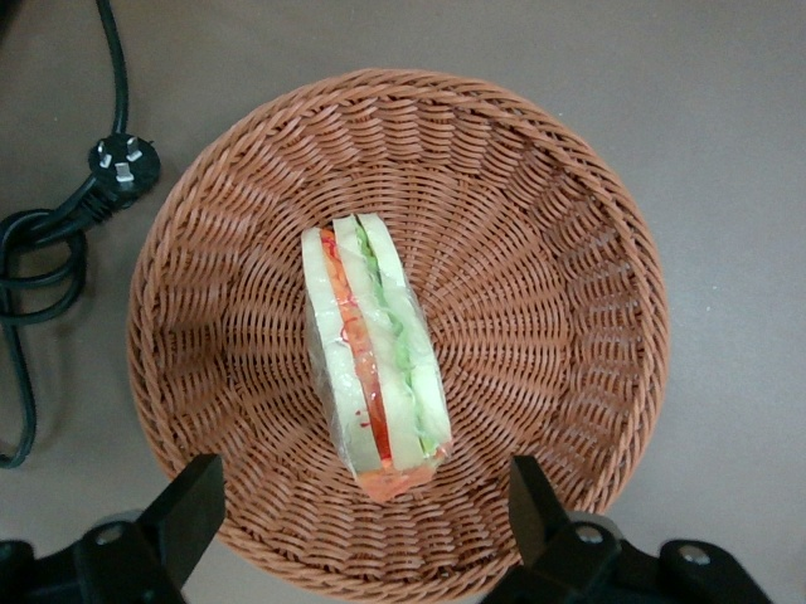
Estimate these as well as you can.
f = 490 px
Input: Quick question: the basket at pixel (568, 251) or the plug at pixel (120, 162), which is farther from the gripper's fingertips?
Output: The plug
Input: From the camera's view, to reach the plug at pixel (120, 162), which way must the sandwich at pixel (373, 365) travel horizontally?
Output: Left
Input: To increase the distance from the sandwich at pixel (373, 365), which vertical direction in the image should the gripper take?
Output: Down
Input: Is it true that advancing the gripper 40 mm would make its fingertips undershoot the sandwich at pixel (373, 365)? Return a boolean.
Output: True
